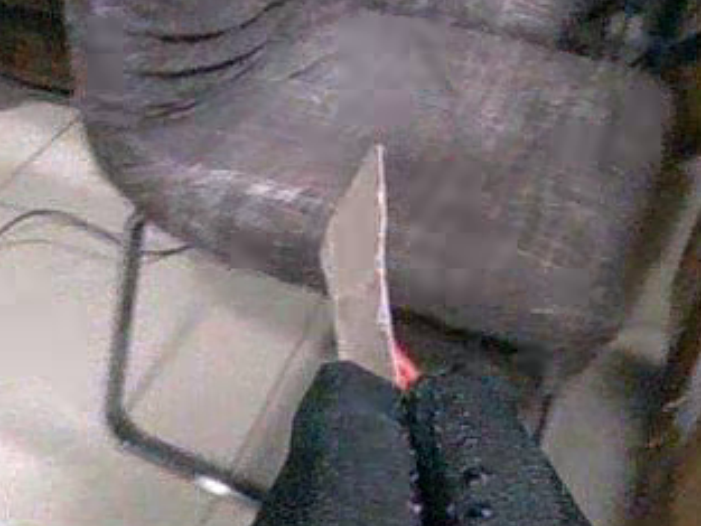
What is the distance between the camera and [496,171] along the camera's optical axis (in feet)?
2.490

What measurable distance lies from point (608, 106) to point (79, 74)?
473mm

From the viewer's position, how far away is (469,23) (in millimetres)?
1025

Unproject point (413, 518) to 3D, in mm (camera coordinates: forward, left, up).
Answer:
(68, -5, -20)

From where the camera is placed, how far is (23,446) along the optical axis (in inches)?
40.35

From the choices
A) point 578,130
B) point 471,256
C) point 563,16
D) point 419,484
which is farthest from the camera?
point 563,16

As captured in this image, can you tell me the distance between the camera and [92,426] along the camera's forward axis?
1.052 meters

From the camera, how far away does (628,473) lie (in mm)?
1037

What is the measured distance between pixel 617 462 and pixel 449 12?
21.81 inches

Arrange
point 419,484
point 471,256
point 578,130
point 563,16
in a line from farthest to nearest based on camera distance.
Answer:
1. point 563,16
2. point 578,130
3. point 471,256
4. point 419,484

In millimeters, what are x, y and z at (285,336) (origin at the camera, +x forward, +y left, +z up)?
(1178, 85, -98)

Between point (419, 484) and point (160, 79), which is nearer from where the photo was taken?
point (419, 484)

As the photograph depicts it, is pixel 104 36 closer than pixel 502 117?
Yes

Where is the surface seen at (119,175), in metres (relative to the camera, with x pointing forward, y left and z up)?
(0.766, 0.195, 0.073)

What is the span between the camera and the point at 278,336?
1178mm

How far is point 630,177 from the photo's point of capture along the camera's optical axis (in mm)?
771

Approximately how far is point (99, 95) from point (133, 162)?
61 mm

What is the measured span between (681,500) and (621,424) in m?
0.305

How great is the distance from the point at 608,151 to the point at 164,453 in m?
0.583

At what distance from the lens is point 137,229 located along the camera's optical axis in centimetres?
82.6

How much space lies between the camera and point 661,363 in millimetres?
1168

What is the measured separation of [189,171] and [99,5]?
143 mm

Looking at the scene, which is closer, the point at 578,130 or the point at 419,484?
the point at 419,484
